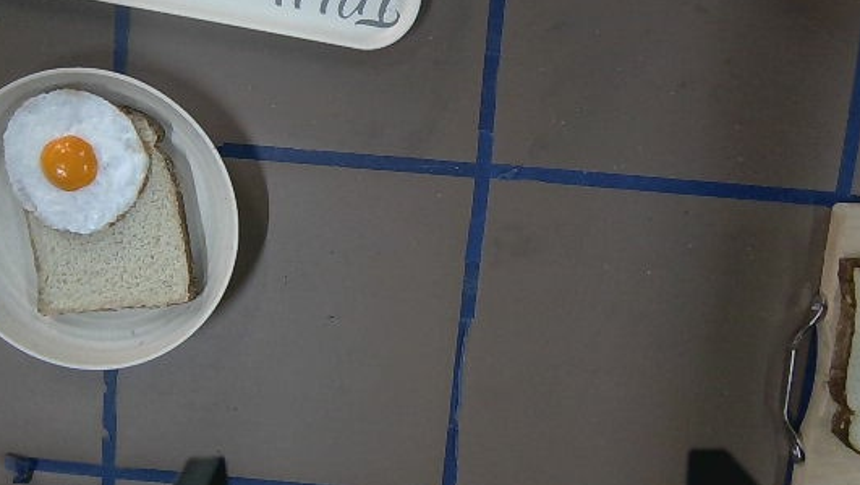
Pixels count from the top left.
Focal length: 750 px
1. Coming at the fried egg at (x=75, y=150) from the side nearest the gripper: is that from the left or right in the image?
Right
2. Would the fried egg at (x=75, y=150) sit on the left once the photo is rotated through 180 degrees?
No
